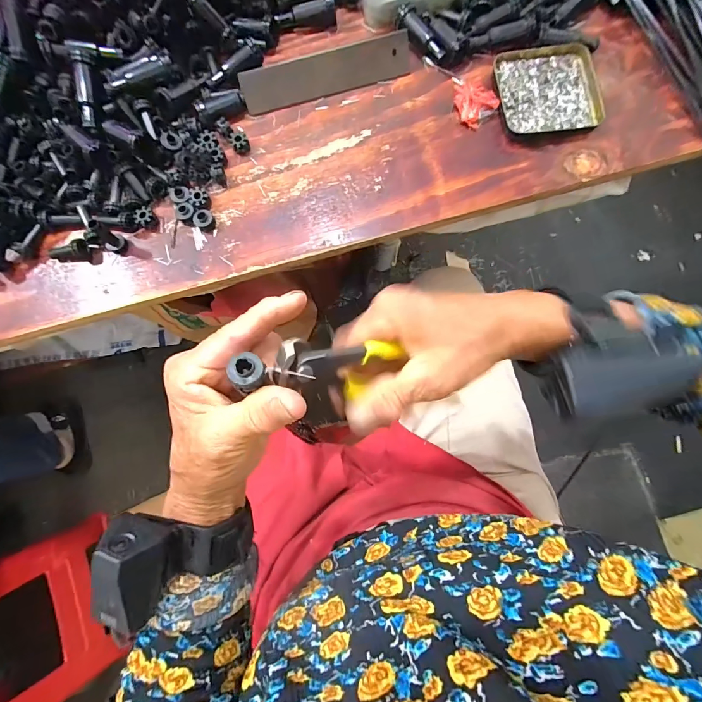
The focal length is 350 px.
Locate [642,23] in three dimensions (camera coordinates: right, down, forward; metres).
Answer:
(0.299, -0.336, 0.364)

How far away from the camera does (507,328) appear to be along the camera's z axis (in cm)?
20.7

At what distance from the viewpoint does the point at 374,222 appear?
1.149ft

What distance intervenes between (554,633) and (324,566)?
0.553 ft

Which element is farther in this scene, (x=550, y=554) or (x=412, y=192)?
(x=412, y=192)

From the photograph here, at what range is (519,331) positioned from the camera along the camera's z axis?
0.21m

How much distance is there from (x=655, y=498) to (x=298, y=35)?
1.25m

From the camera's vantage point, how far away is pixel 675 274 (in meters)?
1.02

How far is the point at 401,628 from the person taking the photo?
20.0 cm

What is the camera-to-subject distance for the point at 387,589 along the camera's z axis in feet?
0.77

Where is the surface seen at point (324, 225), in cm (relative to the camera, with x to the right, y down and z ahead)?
(-2.6, -12.3, 34.6)

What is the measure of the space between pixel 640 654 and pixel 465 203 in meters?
0.34

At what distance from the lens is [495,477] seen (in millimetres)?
427

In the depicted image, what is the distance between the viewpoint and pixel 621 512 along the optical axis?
37.07 inches

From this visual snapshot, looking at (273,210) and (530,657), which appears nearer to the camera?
(530,657)

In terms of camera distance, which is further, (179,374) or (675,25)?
(675,25)

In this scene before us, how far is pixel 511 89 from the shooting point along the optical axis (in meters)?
0.36

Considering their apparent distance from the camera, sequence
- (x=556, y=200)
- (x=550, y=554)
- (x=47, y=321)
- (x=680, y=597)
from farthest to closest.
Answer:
(x=556, y=200) > (x=47, y=321) > (x=550, y=554) > (x=680, y=597)

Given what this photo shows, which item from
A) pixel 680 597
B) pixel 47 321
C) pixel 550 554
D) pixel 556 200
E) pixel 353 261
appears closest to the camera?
pixel 680 597

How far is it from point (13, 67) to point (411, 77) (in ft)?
1.25

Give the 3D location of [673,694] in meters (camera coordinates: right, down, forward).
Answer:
(0.134, 0.143, 0.147)

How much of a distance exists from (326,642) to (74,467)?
1174mm

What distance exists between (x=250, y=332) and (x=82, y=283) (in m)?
0.26
